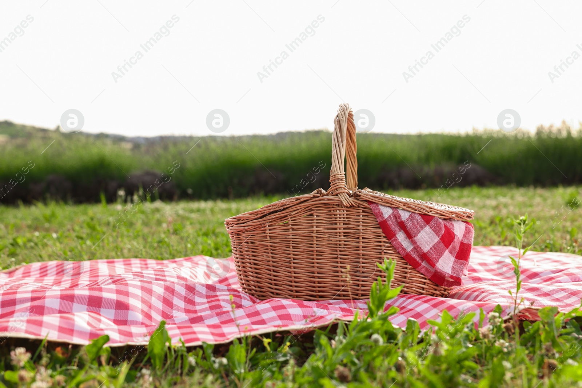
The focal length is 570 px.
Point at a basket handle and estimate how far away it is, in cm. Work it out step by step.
Pixel: (341, 154)
Endpoints: (343, 203), (345, 103)
Apparent size = sqrt((345 - 343)**2 + (203 - 103)**2) = 100 px
Physical size ~ 16.2 cm
Depth = focal length * physical size / apparent size = 570 * 16.2 / 100 = 92.3 cm
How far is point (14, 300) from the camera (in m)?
0.90
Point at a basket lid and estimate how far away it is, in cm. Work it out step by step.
Pixel: (415, 204)
Endpoints: (354, 193), (473, 216)
Apparent size = sqrt((473 - 354)**2 + (216 - 193)**2) = 121 px
Physical size ~ 19.7 cm
Depth = focal length * physical size / apparent size = 570 * 19.7 / 121 = 92.8 cm
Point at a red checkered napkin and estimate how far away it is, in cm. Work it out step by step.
Pixel: (427, 242)
Endpoints: (368, 202), (467, 265)
Apparent size = sqrt((467 - 368)**2 + (265 - 202)**2) = 117 px
Physical size ~ 19.2 cm
Depth = focal length * physical size / apparent size = 570 * 19.2 / 117 = 93.5 cm
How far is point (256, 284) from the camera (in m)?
1.00
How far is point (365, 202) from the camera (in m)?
0.93
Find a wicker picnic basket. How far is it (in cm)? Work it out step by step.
Pixel: (327, 236)
Endpoints: (235, 259), (471, 210)
Apparent size = sqrt((471 - 235)**2 + (259 - 210)**2) = 241 px
Physical size ~ 39.4 cm
Depth = focal length * physical size / apparent size = 570 * 39.4 / 241 = 93.2 cm
